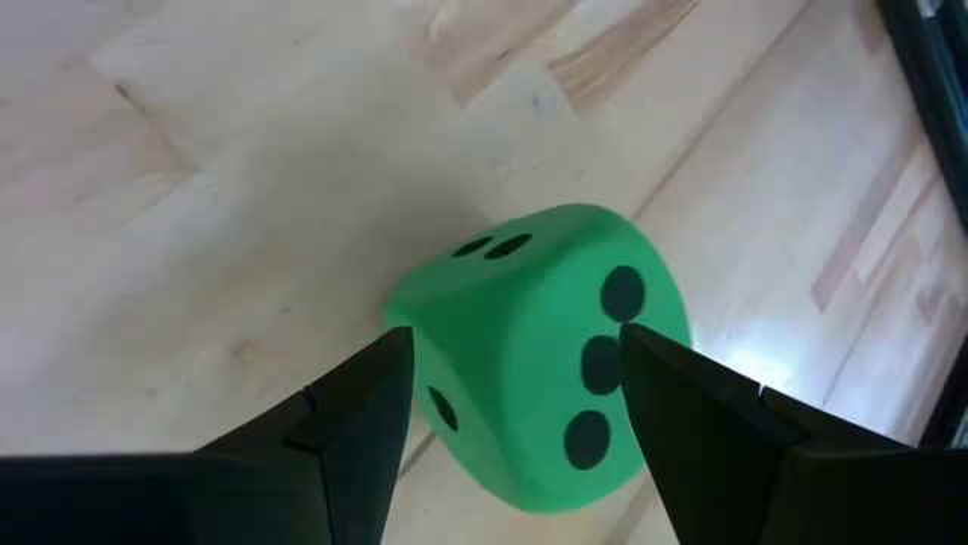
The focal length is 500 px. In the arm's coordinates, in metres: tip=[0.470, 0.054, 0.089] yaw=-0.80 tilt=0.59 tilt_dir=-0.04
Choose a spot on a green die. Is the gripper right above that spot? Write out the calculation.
Green die: pixel (528, 371)
Going straight down, the gripper lands at: (484, 345)
Gap right in the image ≈ 0.011 m
Gap up in the image ≈ -0.007 m
Image right, in the arm's axes = (cos(yaw), sin(yaw)) = (cos(-0.80), sin(-0.80)) = (0.697, -0.717)
Image up, in the arm's axes = (-sin(yaw), cos(yaw)) = (0.717, 0.697)
Move = gap right * image right + gap up * image up = 0.011 * (0.697, -0.717) + (-0.007) * (0.717, 0.697) = (0.003, -0.013) m
Goal = tip + move = (0.470, 0.054) + (0.003, -0.013) = (0.473, 0.041) m
Length of the move = sqrt(0.003^2 + (-0.013)^2) = 0.013 m
Lined up (within 0.02 m)? 0.013 < 0.02, so yes
